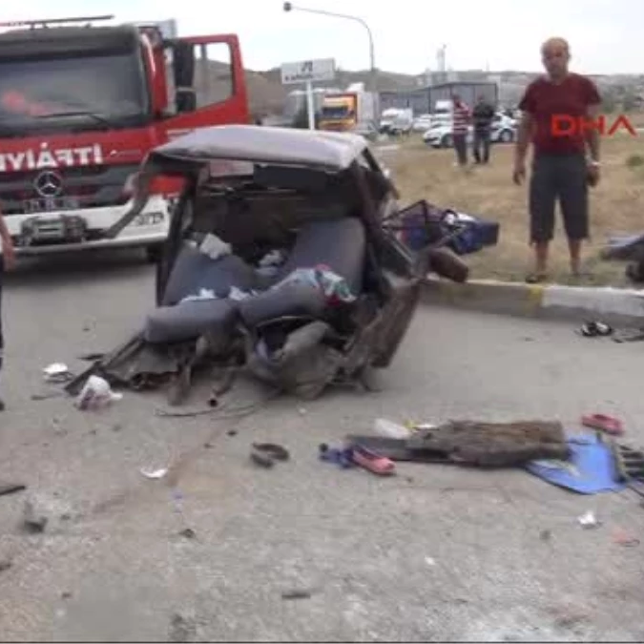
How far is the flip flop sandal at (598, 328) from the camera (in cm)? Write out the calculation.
Edges: (579, 330), (613, 328)
Real size ≈ 22.3 cm
Apparent size = √((613 − 579)² + (330 − 328)²) = 34 px
Focal length ≈ 1080 px
Distance = focal length × real size ÷ apparent size = 1080 × 22.3 ÷ 34 = 708.4 cm
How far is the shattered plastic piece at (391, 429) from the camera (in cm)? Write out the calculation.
Edges: (372, 423), (410, 435)
Real size ≈ 18.6 cm
Apparent size = √((410 − 372)² + (435 − 423)²) = 40 px
Distance = focal length × real size ÷ apparent size = 1080 × 18.6 ÷ 40 = 502.2 cm
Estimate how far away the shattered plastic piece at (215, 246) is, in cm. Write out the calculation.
Edges: (204, 236), (231, 253)
Real size ≈ 20.3 cm
Apparent size = √((231 − 204)² + (253 − 236)²) = 32 px
Distance = focal length × real size ÷ apparent size = 1080 × 20.3 ÷ 32 = 685.1 cm
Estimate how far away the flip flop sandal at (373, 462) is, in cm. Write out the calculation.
Edges: (351, 453), (396, 472)
Real size ≈ 21.1 cm
Apparent size = √((396 − 351)² + (472 − 453)²) = 49 px
Distance = focal length × real size ÷ apparent size = 1080 × 21.1 ÷ 49 = 465.1 cm
